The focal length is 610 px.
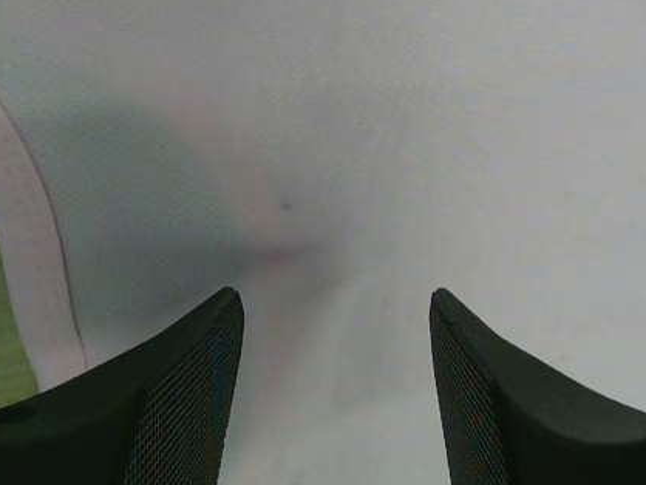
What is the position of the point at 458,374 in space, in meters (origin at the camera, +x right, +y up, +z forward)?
(0.023, -0.023, 0.103)

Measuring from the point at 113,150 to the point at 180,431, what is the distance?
79 mm

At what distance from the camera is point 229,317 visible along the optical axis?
13.2cm

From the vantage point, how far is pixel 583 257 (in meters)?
0.20

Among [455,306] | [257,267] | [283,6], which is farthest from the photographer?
[257,267]

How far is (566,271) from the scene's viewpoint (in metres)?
0.20

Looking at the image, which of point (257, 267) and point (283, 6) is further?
point (257, 267)

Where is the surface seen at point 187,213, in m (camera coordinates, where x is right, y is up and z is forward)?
(-0.035, 0.008, 0.159)

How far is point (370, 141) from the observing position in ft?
0.55

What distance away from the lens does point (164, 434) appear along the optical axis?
0.09 meters

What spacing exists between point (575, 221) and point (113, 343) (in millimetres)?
148

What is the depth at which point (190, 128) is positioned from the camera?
15.3 cm

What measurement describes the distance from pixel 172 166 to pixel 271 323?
0.175 ft

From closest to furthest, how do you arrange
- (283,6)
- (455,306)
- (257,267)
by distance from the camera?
(455,306)
(283,6)
(257,267)

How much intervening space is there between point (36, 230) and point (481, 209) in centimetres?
12.4

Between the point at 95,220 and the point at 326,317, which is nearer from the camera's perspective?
the point at 95,220

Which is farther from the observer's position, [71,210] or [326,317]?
[326,317]

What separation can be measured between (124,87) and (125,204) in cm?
2.9

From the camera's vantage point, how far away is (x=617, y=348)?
22.3 centimetres

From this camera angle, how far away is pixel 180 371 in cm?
9.7

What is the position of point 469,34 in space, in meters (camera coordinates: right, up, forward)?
(0.041, 0.058, 0.165)

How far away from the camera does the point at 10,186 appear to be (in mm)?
145

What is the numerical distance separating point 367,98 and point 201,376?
8.9 centimetres
